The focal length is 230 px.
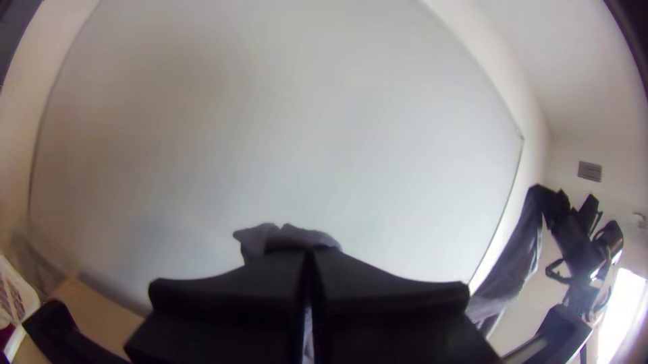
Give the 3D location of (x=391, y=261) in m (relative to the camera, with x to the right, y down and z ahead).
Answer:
(0.277, 0.250, 0.704)

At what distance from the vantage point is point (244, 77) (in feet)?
1.603

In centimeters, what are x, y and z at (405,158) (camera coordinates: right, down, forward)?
(28.6, -8.1, 63.9)

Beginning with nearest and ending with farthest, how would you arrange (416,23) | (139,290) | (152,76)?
(152,76) → (139,290) → (416,23)

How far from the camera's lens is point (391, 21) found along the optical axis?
0.547 m

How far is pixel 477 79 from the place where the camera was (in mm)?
674

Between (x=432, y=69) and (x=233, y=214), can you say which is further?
(x=432, y=69)

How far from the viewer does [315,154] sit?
563 millimetres

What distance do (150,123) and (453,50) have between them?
0.982 metres

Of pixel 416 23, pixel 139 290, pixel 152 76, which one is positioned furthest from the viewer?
pixel 416 23

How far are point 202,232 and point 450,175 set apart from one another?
0.795 metres

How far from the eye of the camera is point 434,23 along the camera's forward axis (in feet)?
1.909

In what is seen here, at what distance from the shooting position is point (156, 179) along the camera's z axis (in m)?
0.468

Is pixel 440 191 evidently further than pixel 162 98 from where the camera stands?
Yes

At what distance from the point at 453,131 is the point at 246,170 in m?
0.683

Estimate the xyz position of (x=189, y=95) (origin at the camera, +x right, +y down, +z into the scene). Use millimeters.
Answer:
(-274, -211, 460)

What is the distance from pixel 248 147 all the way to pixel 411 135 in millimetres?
462

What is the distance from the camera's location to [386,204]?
649 millimetres

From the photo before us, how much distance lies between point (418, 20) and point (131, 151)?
3.056 feet

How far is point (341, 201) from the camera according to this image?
607mm

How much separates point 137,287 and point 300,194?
1.803 feet

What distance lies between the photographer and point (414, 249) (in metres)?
0.722
